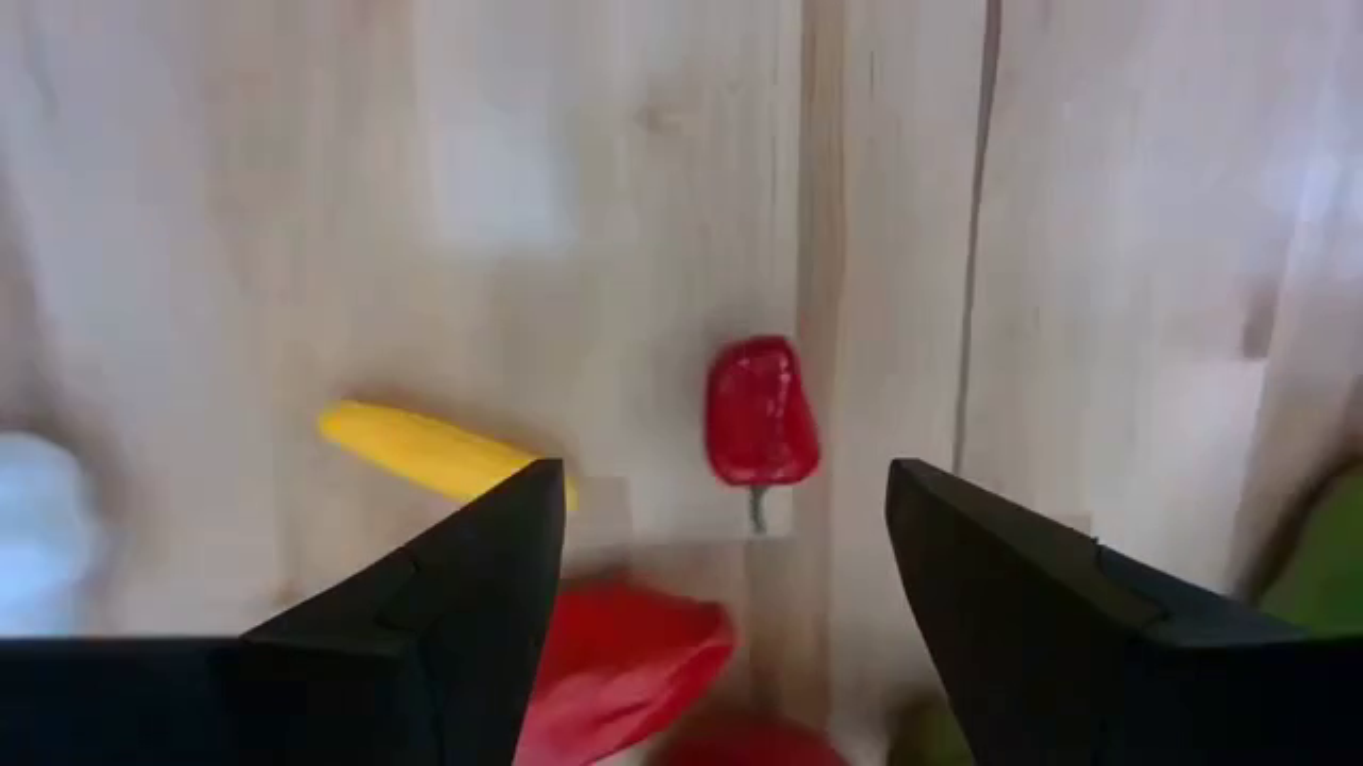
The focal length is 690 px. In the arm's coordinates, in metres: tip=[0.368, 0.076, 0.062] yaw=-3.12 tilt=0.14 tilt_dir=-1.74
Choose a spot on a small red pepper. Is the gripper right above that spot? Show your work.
Small red pepper: at (761, 415)
Going straight down, the gripper lands at: (717, 413)
Offset right in the image ≈ 0.010 m
Offset up in the image ≈ 0.000 m
Image right, in the arm's axes = (cos(yaw), sin(yaw)) = (cos(-3.12), sin(-3.12)) = (-1.000, -0.022)
Image up, in the arm's axes = (-sin(yaw), cos(yaw)) = (0.022, -1.000)
Move = offset right * image right + offset up * image up = 0.010 * (-1.000, -0.022) + 0.000 * (0.022, -1.000) = (-0.010, 0.000) m
Target = tip + move = (0.368, 0.076) + (-0.010, 0.000) = (0.358, 0.076) m
Length of the move = sqrt((-0.010)^2 + 0.000^2) = 0.010 m
Lined up (within 0.02 m)? 0.010 < 0.02, so yes
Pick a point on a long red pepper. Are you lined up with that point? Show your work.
Long red pepper: at (620, 664)
Going straight down, the gripper lands at: (717, 413)
Offset right in the image ≈ -0.022 m
Offset up in the image ≈ -0.060 m
Image right, in the arm's axes = (cos(yaw), sin(yaw)) = (cos(-3.12), sin(-3.12)) = (-1.000, -0.022)
Image up, in the arm's axes = (-sin(yaw), cos(yaw)) = (0.022, -1.000)
Move = offset right * image right + offset up * image up = -0.022 * (-1.000, -0.022) + (-0.060) * (0.022, -1.000) = (0.021, 0.060) m
Target = tip + move = (0.368, 0.076) + (0.021, 0.060) = (0.389, 0.136) m
Length of the move = sqrt(0.021^2 + 0.060^2) = 0.064 m
Lined up (within 0.02 m)? 0.064 >= 0.02, so no
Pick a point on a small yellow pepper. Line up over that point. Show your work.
Small yellow pepper: at (437, 452)
Going straight down, the gripper lands at: (717, 413)
Offset right in the image ≈ -0.064 m
Offset up in the image ≈ -0.010 m
Image right, in the arm's axes = (cos(yaw), sin(yaw)) = (cos(-3.12), sin(-3.12)) = (-1.000, -0.022)
Image up, in the arm's axes = (-sin(yaw), cos(yaw)) = (0.022, -1.000)
Move = offset right * image right + offset up * image up = -0.064 * (-1.000, -0.022) + (-0.010) * (0.022, -1.000) = (0.064, 0.011) m
Target = tip + move = (0.368, 0.076) + (0.064, 0.011) = (0.432, 0.087) m
Length of the move = sqrt(0.064^2 + 0.011^2) = 0.065 m
Already lined up (within 0.02 m)? 0.065 >= 0.02, so no
